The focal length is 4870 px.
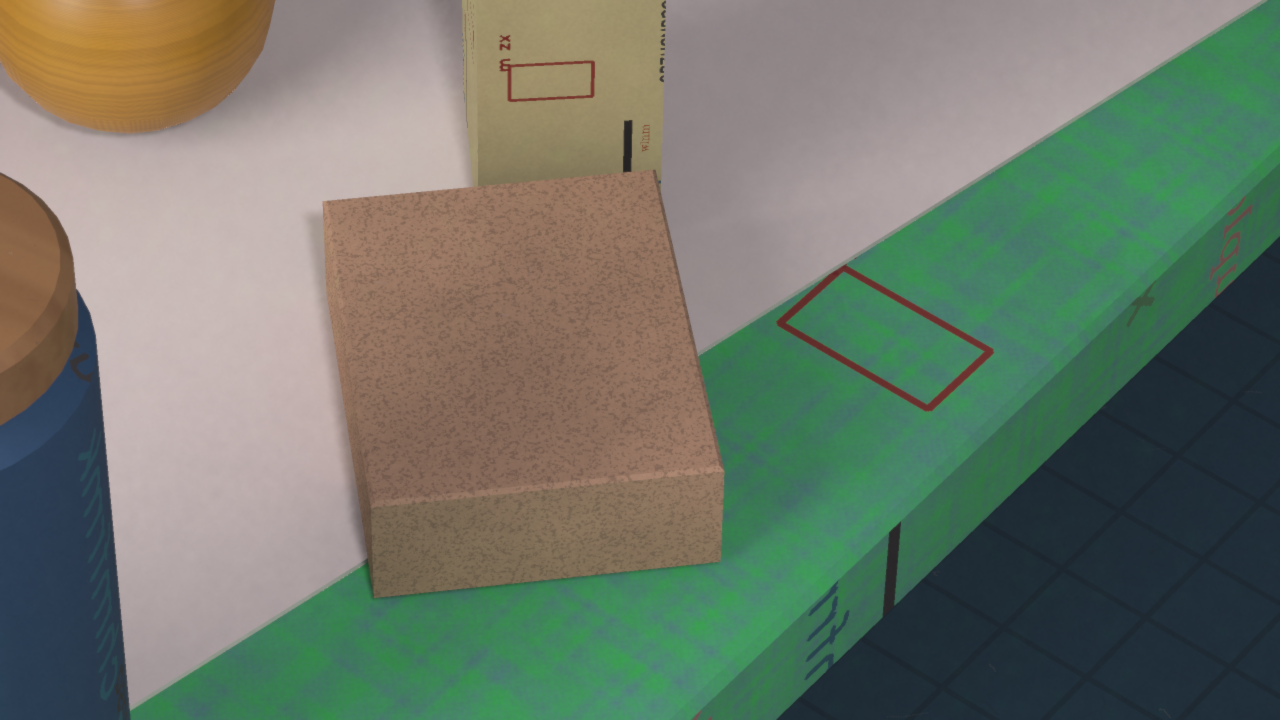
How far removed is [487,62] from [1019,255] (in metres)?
0.118

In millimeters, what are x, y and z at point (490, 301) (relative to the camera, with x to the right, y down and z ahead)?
(-29, -11, 932)

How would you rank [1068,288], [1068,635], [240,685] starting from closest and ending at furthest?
1. [240,685]
2. [1068,288]
3. [1068,635]

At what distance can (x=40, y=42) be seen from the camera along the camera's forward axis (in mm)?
970

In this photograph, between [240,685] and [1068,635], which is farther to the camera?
[1068,635]

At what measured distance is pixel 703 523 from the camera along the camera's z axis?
0.913 metres

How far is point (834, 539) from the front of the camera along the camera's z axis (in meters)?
0.929

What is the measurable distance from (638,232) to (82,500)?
0.186 metres

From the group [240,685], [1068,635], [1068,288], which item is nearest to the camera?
[240,685]

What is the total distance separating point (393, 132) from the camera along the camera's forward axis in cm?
100.4

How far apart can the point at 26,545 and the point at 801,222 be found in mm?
251

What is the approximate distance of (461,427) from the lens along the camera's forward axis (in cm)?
90.9

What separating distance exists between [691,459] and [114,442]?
11.7 centimetres

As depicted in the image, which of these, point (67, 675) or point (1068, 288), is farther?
point (1068, 288)

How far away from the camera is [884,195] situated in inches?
39.11

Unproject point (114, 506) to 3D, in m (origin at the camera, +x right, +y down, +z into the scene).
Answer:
(-0.100, 0.028, 0.930)

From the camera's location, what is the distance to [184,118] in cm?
98.7

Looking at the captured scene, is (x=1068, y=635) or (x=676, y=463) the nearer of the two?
(x=676, y=463)

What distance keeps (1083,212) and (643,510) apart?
137 mm

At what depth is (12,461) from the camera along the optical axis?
2.518 ft

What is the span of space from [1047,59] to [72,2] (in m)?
0.207

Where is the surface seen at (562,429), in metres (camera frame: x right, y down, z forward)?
(-0.014, 0.013, 0.909)

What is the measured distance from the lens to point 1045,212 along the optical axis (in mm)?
992
